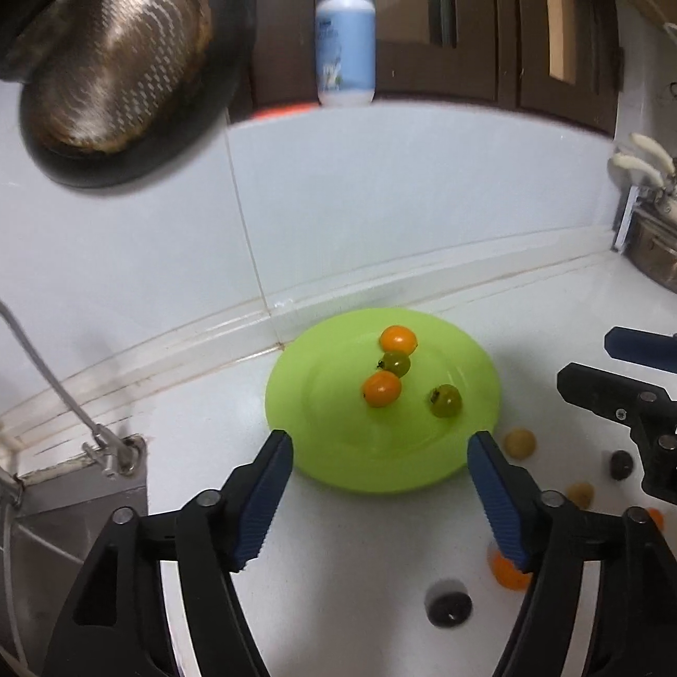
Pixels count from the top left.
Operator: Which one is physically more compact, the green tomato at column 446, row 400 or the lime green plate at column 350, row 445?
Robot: the green tomato
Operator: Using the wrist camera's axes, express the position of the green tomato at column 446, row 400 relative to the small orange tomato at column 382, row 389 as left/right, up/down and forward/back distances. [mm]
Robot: right 54 mm / down 9 mm / back 8 mm
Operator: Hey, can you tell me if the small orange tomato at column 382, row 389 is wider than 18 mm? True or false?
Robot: true
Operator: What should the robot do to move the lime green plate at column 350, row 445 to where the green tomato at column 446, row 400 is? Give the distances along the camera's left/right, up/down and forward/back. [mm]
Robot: right 81 mm / up 37 mm / forward 6 mm
